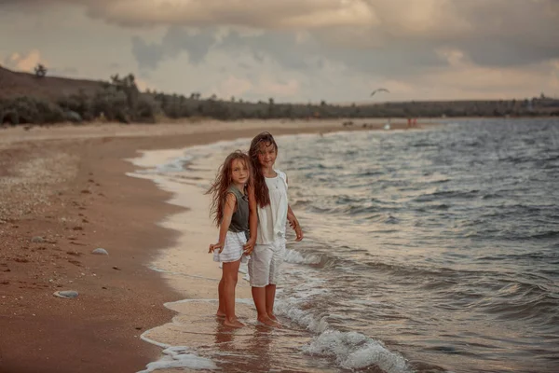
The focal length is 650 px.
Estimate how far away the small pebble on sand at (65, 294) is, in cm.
614.1
